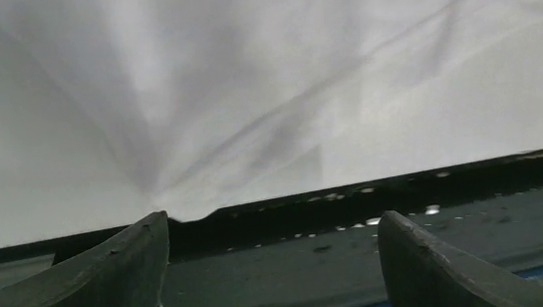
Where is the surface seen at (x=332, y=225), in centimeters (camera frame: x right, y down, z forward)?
(2.8, 3.3, 19.3)

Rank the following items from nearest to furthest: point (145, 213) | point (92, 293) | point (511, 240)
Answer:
point (92, 293) < point (145, 213) < point (511, 240)

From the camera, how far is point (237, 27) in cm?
14.4

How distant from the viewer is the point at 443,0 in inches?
5.97

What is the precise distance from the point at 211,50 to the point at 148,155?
0.152 feet

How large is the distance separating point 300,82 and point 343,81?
16mm

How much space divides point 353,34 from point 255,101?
42 millimetres

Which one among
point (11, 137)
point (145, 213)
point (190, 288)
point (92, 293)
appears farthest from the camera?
point (190, 288)

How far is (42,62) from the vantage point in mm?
139

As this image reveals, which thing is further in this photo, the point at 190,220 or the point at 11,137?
the point at 190,220

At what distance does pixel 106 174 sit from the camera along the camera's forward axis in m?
0.162

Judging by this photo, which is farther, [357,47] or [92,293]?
[357,47]

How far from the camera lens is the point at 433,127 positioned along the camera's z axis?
178mm

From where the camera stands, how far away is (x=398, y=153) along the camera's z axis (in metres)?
0.181

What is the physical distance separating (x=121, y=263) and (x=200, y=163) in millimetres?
68

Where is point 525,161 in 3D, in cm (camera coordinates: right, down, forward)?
(11.9, 0.4, 19.8)

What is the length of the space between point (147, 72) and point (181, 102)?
0.015m

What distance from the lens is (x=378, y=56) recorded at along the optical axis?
158mm

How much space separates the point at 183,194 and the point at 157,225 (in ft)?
0.123

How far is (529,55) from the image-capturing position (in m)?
0.169

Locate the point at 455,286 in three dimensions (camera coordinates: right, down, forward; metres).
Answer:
(0.037, 0.027, 0.084)

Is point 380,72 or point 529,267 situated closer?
point 380,72

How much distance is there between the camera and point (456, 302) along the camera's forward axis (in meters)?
0.083
